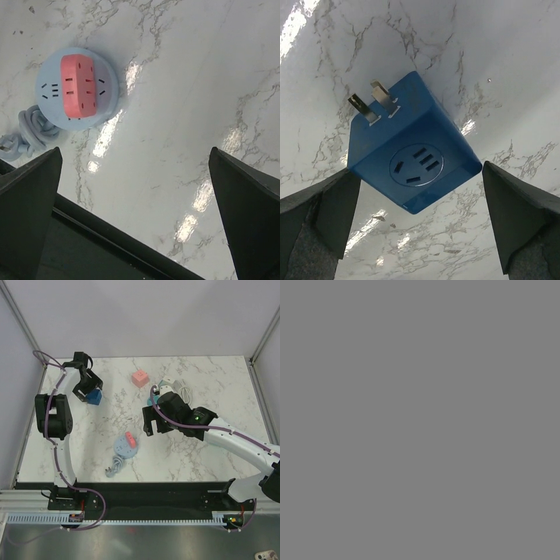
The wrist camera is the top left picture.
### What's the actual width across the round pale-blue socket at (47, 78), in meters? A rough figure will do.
Best guess: 0.10 m.

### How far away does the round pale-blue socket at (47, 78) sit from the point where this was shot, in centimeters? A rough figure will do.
Roughly 32 cm from the viewpoint.

